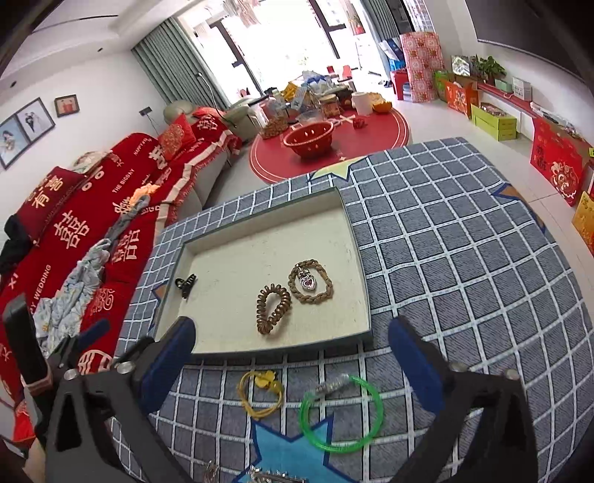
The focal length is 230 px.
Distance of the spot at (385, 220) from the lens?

Close to 11 inches.

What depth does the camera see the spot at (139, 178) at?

It's roughly 61 inches from the lens.

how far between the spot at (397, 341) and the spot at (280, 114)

Roughly 48 inches in a straight line.

